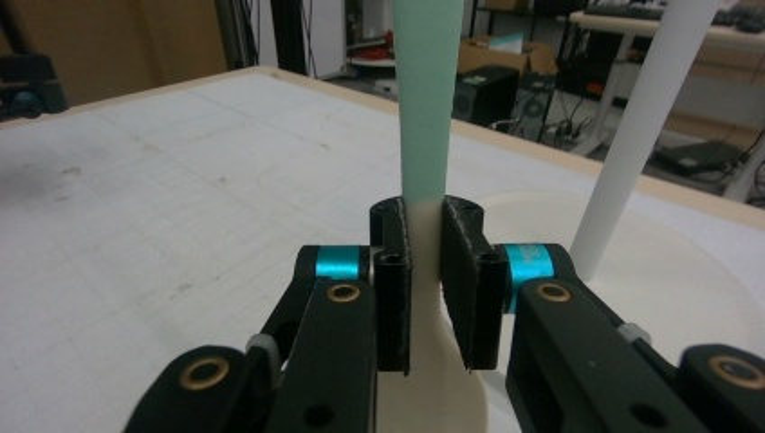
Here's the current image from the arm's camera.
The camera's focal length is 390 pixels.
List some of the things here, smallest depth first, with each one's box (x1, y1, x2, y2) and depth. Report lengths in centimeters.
white pole: [570, 0, 720, 280], 17.1 cm
white round base: [478, 193, 765, 431], 26.0 cm
white desk: [0, 69, 765, 433], 31.0 cm
white desk: [570, 13, 765, 200], 108.6 cm
black computer tower: [453, 65, 520, 126], 163.4 cm
cardboard box: [458, 36, 558, 76], 241.7 cm

